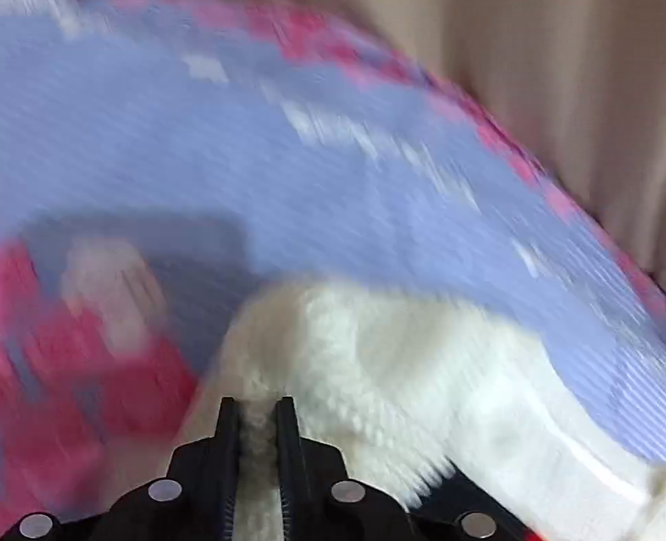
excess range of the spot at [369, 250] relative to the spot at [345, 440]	53 mm.
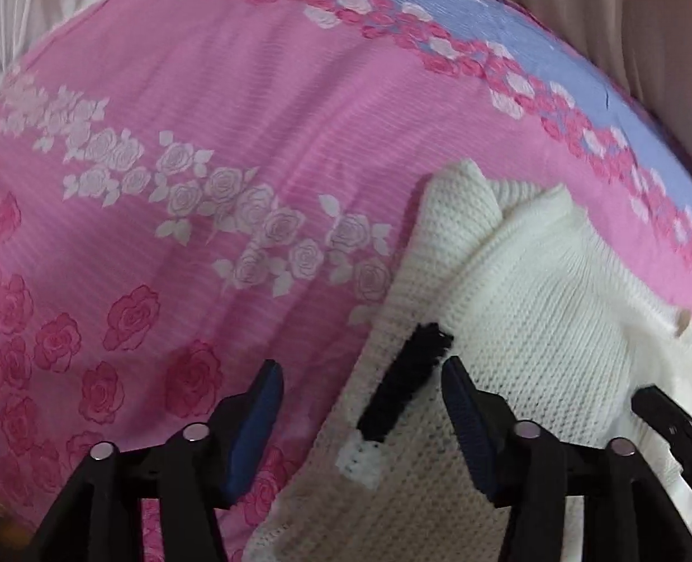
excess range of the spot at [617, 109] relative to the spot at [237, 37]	113 mm.
